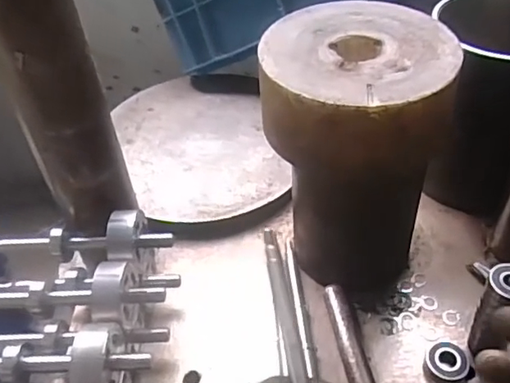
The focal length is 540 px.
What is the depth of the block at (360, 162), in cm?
46.5
